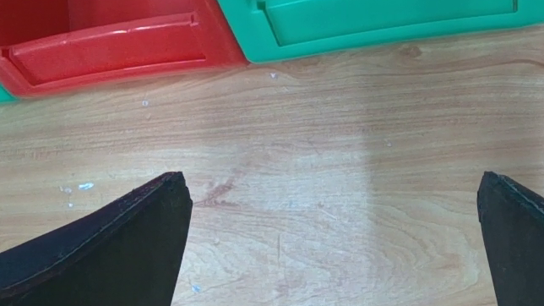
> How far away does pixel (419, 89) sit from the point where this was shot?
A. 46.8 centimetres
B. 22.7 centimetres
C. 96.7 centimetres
B
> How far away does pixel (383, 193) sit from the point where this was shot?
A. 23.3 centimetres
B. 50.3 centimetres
A
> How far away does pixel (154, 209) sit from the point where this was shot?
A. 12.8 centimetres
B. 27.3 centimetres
A
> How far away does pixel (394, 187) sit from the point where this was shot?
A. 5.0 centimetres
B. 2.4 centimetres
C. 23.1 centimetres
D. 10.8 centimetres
C
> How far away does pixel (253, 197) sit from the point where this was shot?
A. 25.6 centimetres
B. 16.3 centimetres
A
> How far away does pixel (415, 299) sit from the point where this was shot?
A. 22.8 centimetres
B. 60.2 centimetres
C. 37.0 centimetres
A
